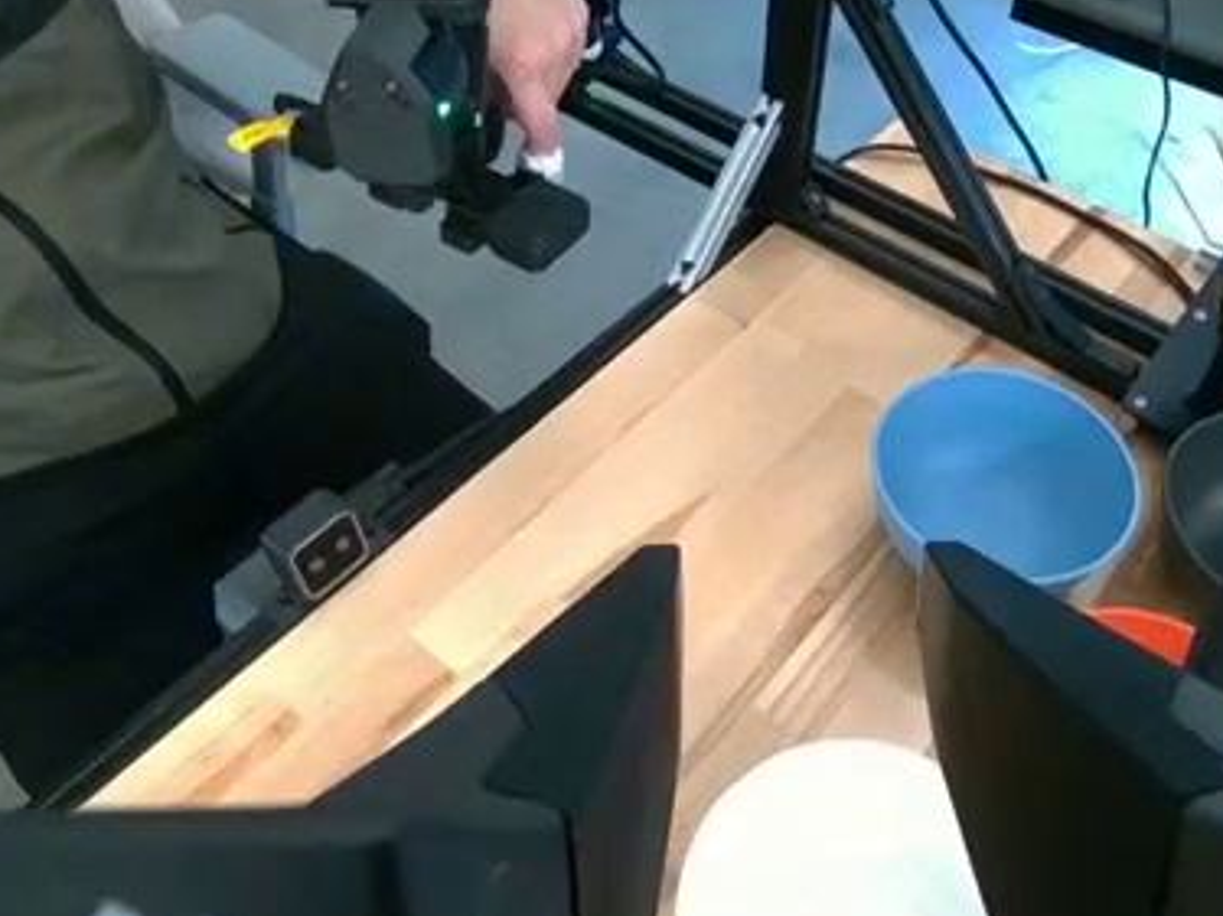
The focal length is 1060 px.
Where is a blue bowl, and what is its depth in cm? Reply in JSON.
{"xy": [1002, 458], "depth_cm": 64.7}
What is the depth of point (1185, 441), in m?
0.609
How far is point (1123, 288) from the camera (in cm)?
79.2
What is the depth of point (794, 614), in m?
0.608
